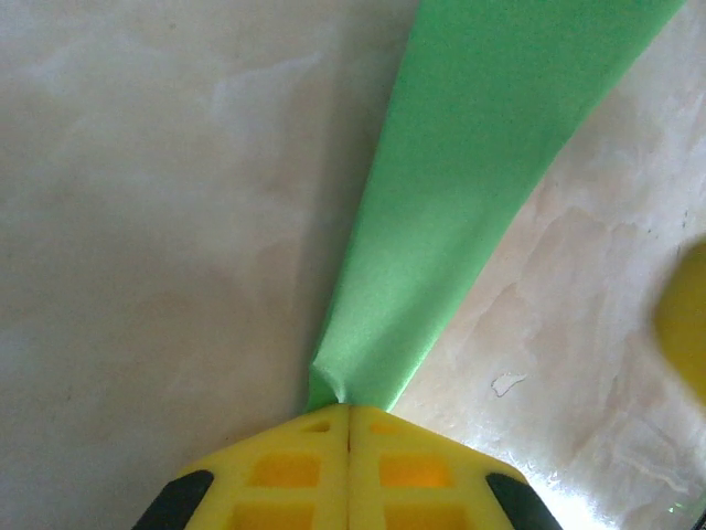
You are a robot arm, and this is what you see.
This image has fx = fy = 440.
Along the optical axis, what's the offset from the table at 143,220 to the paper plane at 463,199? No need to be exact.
~3 cm
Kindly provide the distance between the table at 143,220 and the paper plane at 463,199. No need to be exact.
~7 cm
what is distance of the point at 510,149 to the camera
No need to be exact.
~10 cm
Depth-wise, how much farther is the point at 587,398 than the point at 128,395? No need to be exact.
~9 cm
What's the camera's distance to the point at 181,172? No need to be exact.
~7 cm
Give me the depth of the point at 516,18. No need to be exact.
~10 cm
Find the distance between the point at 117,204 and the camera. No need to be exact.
~6 cm
